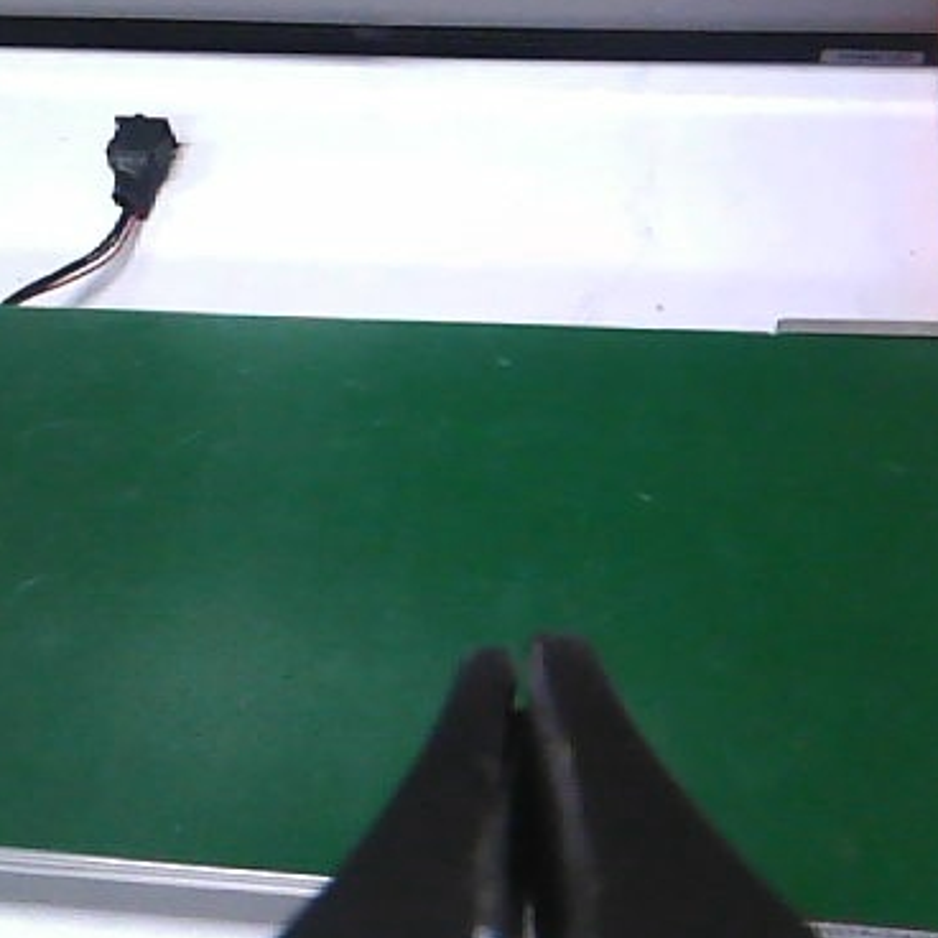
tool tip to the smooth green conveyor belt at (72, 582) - 22.8 cm
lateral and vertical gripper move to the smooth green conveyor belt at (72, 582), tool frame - 11.4 cm to the left and 8.1 cm down
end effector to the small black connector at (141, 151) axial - 37.2 cm
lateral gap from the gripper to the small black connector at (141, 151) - 14.4 cm to the left
